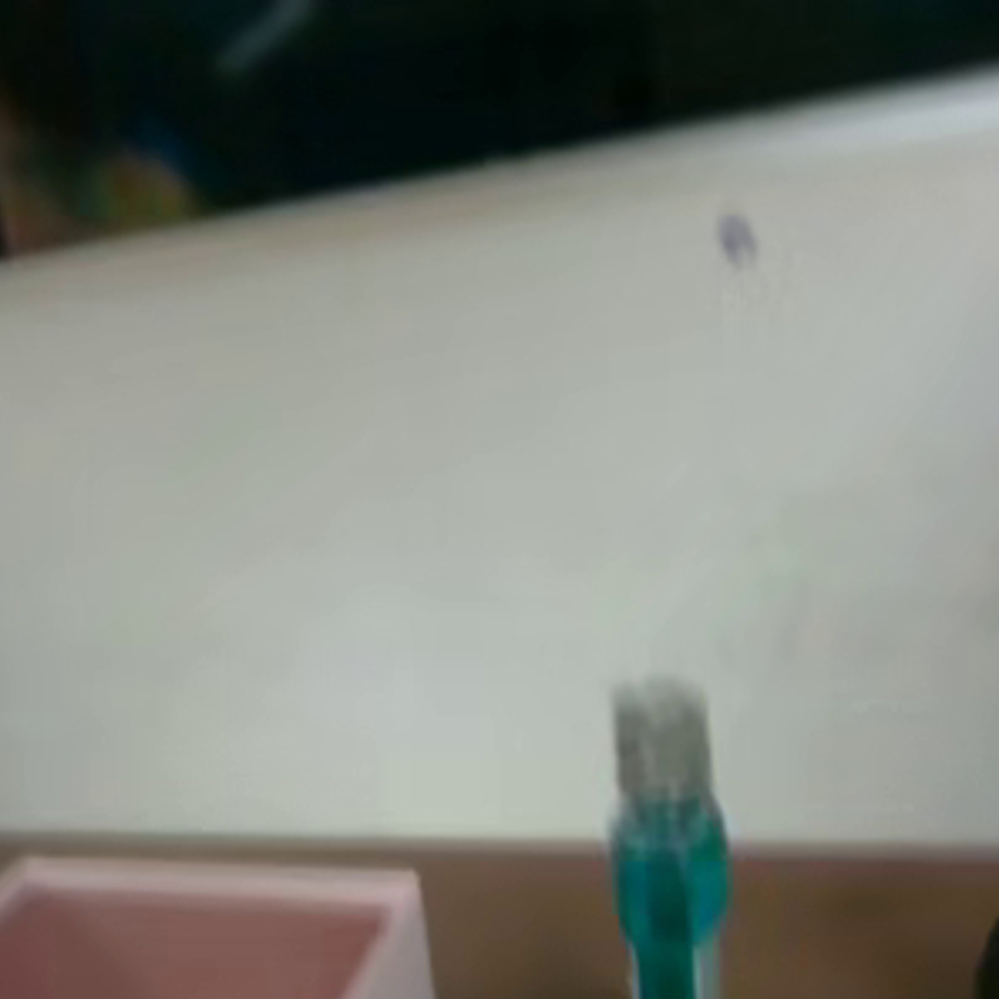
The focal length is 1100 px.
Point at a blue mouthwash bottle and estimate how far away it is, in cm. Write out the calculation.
Location: (671, 835)
Opposite edges: (627, 939), (718, 935)
Size in the image = √((718 − 627)² + (939 − 935)²) = 91 px
Physical size ≈ 3.0 cm
Distance = focal length × physical size / size in the image = 1100 × 3.0 / 91 = 36.3 cm
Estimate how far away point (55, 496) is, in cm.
69.8
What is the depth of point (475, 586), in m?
0.630
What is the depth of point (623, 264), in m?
0.560
